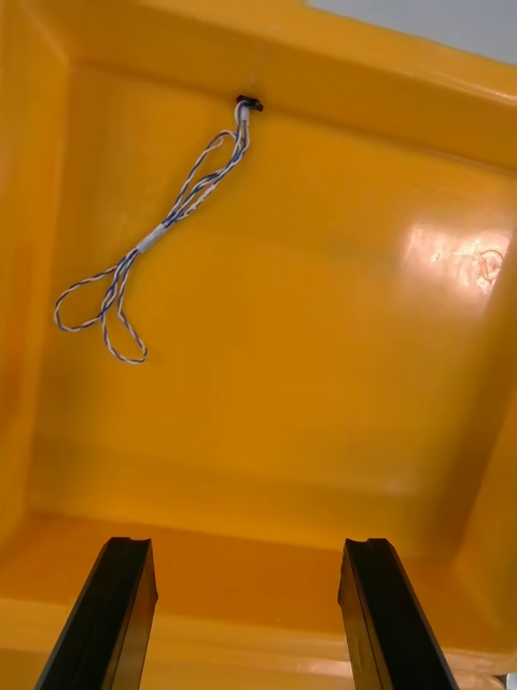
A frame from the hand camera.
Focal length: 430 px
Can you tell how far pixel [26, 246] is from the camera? 0.216 metres
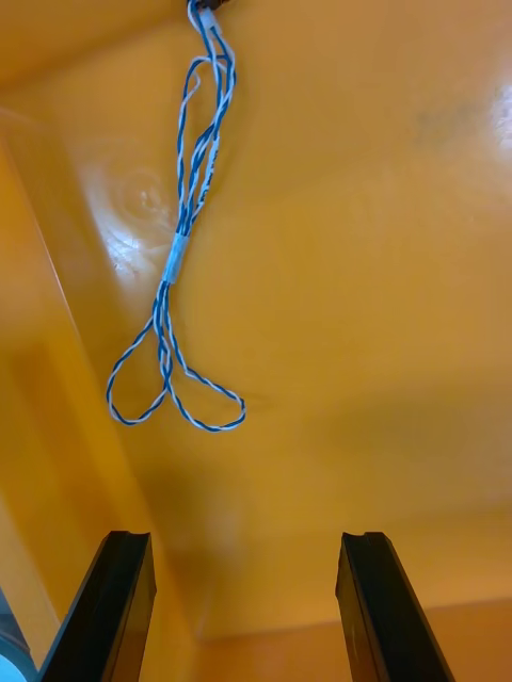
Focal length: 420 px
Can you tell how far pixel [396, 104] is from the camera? 0.148 metres
